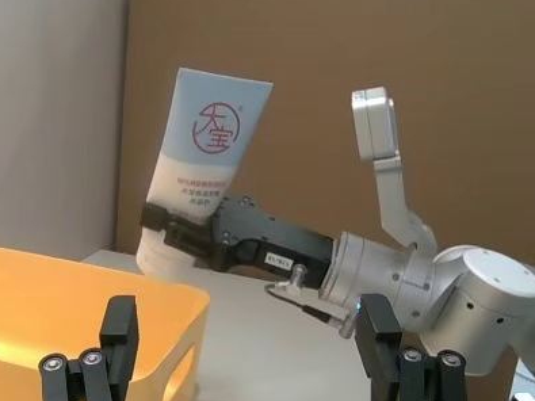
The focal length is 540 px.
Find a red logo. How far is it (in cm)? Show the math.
Position in the image: (214, 132)
Opposite edges: (216, 103), (216, 153)
Size in pixels = 153 - 103 = 50 px
Physical size ~ 3.6 cm
Distance from the camera = focal length * physical size / size in pixels = 540 * 3.6 / 50 = 38.9 cm
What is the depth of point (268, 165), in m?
0.898
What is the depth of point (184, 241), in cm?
39.9
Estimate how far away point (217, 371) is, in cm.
64.6
